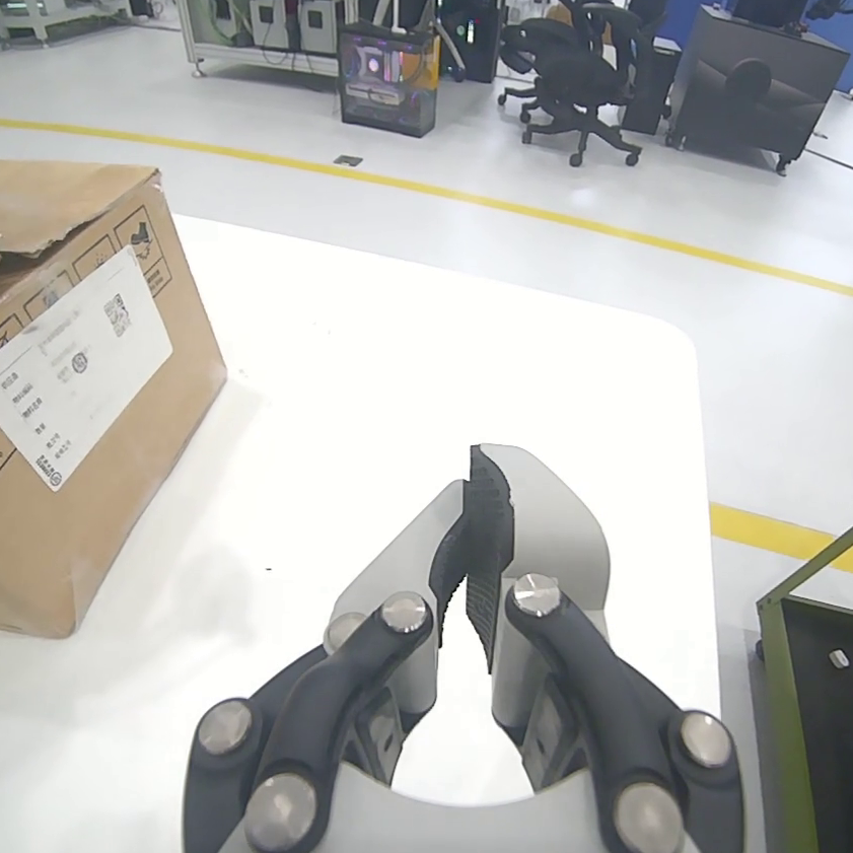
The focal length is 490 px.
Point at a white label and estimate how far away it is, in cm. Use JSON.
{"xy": [59, 384], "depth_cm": 24.8}
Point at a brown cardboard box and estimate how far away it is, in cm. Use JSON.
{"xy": [41, 295], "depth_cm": 22.7}
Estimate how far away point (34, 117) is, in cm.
233.2
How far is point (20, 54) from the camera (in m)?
3.070
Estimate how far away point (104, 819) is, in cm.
23.1
